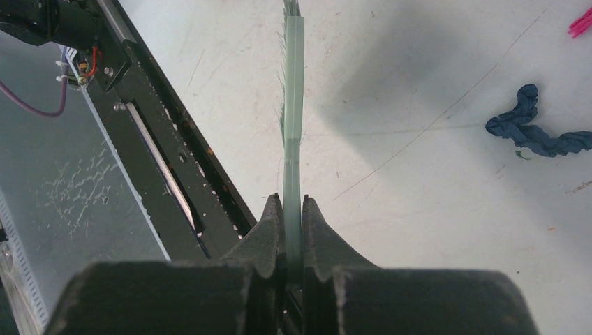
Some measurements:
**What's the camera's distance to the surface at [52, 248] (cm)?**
54.5 cm

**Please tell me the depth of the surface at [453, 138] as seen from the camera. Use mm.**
270 mm

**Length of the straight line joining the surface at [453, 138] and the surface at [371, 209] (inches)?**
4.0 in

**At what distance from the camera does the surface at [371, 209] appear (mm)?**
302 mm

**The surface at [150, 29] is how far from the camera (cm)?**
43.5 cm

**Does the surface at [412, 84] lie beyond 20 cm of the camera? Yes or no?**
yes

